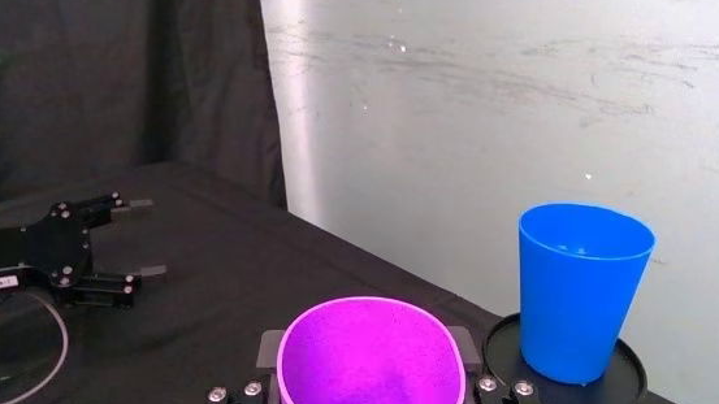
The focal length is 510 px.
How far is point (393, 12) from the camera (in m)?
0.83
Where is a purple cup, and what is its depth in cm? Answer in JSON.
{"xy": [371, 370], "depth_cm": 16.7}
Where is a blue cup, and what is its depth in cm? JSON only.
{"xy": [558, 309], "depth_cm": 25.1}
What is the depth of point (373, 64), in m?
0.90
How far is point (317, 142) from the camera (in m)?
1.07
